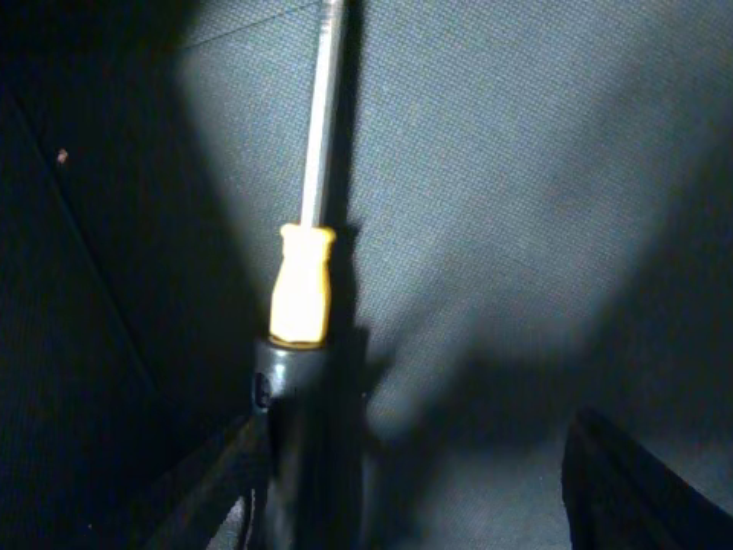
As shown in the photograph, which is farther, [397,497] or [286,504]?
[397,497]

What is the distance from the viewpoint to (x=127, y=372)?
11.0 centimetres

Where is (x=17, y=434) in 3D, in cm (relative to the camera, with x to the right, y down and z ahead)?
(-5.7, 2.6, 8.4)

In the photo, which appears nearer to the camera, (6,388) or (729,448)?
(6,388)

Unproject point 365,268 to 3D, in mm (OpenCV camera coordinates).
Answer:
(0, -2, 111)

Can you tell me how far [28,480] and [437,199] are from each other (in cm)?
9.0

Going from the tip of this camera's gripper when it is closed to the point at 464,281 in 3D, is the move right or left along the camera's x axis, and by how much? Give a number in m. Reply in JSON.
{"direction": "right", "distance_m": 0.018}

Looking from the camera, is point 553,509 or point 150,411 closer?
point 553,509

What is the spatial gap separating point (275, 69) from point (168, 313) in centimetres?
5.8

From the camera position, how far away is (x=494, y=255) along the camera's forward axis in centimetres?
11.1

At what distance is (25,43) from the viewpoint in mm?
100

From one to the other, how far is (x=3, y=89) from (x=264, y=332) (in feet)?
0.234

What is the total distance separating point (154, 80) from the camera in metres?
0.101

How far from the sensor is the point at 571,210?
0.353 feet

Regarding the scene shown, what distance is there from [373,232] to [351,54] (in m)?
0.037

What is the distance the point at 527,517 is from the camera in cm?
12.7

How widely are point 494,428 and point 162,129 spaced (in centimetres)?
10.2

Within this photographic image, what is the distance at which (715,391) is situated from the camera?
4.64 inches

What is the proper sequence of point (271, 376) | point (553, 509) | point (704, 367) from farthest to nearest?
1. point (704, 367)
2. point (271, 376)
3. point (553, 509)

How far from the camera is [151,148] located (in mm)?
105

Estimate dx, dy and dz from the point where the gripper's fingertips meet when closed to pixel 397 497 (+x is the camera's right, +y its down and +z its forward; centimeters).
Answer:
(0.4, 2.2, 3.1)

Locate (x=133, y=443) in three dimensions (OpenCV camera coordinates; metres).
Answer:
(-0.048, 0.035, 0.105)

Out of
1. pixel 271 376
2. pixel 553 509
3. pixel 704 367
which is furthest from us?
pixel 704 367

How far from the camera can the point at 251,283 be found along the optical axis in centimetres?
11.2

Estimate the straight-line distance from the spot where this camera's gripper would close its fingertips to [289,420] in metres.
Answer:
0.020

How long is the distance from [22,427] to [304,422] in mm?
47

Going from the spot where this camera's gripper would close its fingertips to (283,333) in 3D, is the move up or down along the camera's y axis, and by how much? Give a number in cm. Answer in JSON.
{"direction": "up", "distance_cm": 2.3}
